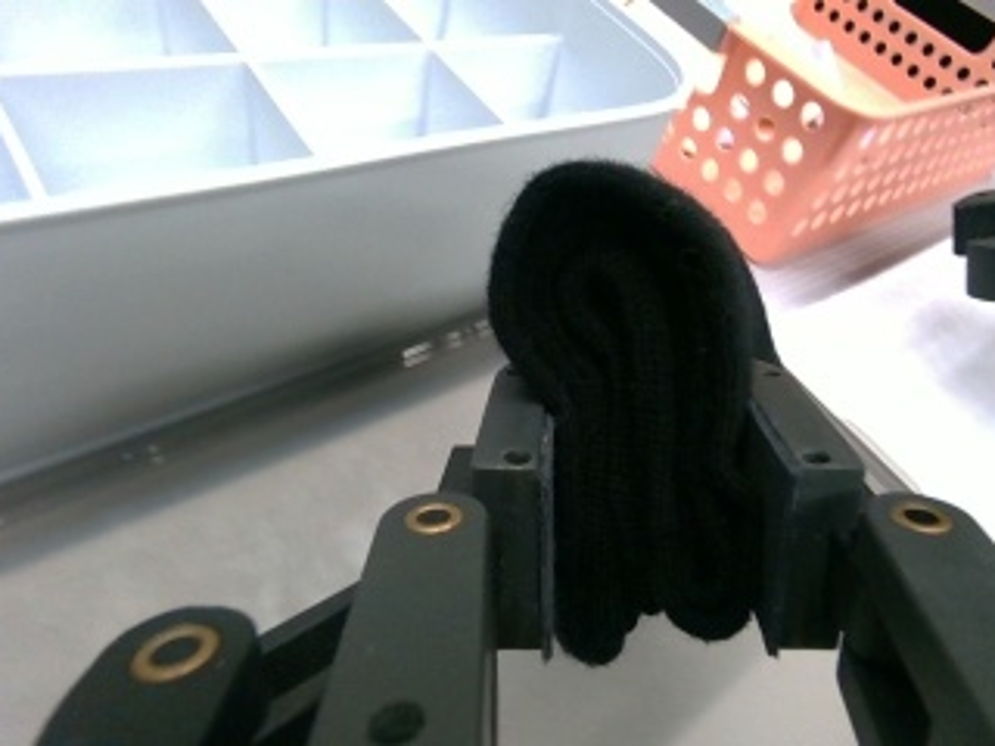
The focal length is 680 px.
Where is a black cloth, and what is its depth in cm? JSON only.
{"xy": [626, 309], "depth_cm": 8.1}
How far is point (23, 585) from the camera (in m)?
0.145
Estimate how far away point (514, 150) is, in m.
0.174
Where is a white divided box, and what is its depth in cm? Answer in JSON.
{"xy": [101, 278], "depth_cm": 12.8}
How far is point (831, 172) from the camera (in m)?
0.261
